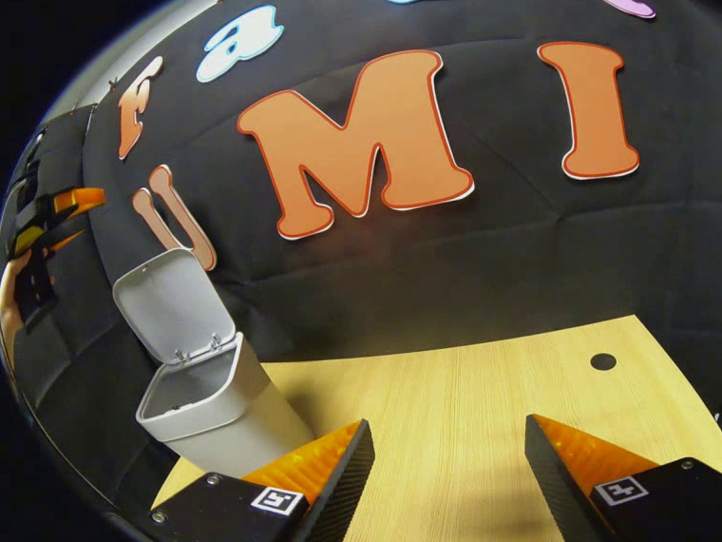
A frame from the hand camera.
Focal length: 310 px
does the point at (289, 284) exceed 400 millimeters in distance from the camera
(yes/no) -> Yes.
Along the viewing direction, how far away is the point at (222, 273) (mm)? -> Approx. 594 millimeters.
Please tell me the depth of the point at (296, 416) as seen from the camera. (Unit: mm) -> Approx. 443 millimeters.
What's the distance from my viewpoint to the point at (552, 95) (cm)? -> Approx. 32.3 centimeters.
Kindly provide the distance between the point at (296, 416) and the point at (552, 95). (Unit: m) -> Approx. 0.702 meters.
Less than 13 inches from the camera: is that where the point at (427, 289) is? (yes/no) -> No.
